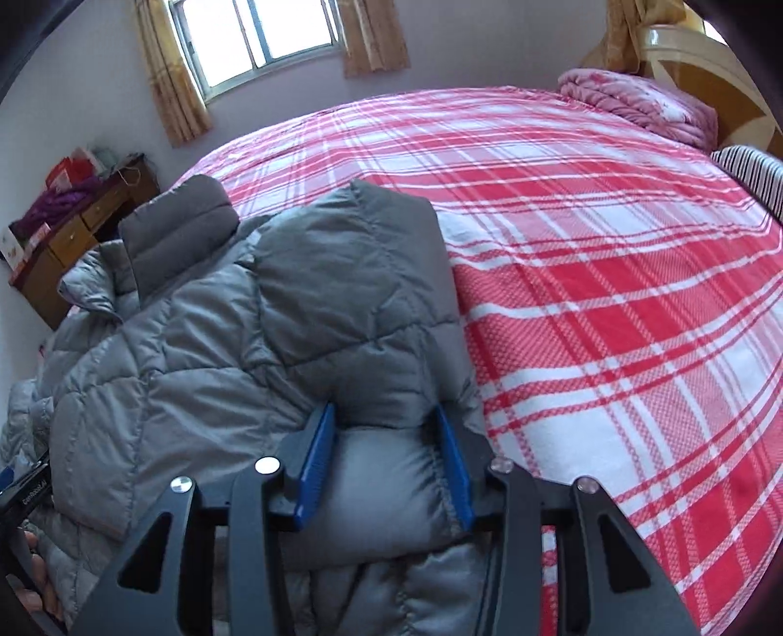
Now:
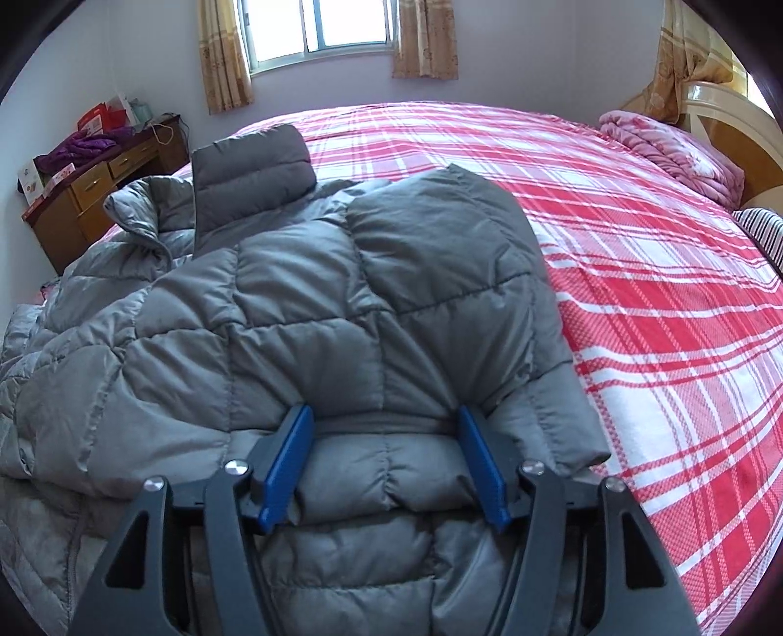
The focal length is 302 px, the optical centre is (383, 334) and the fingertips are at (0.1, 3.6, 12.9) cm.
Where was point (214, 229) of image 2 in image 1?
[153, 292]
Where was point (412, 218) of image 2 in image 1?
[297, 263]
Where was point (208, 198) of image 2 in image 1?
[141, 265]
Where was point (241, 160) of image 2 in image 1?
[160, 222]
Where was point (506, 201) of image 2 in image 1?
[408, 220]
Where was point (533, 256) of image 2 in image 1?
[429, 293]
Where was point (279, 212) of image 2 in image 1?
[207, 261]
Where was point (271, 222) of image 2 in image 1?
[199, 272]
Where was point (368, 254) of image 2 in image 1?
[264, 301]
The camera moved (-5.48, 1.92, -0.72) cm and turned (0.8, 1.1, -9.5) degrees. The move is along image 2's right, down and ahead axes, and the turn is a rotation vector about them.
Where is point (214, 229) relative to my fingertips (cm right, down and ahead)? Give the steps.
Match in image 1: (153, 292)
Lens distortion: too large to triangulate
Depth ≈ 19.6 cm
Right of the camera ≈ -13.1 cm
Down from the camera ≈ -8.1 cm
Offset = (right, down, depth) - fingertips = (-13.1, -8.1, 19.6) - (0.1, 3.6, 12.9) = (-13.2, -11.7, 6.7) cm
Between the fingers? no
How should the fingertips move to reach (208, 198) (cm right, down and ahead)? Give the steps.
Match in image 1: (141, 265)
Lens distortion: too large to triangulate
Depth ≈ 18.5 cm
Right of the camera ≈ -13.4 cm
Down from the camera ≈ -10.4 cm
Offset = (right, down, depth) - fingertips = (-13.4, -10.4, 18.5) - (0.1, 3.6, 12.9) = (-13.5, -14.0, 5.6) cm
Between the fingers? no
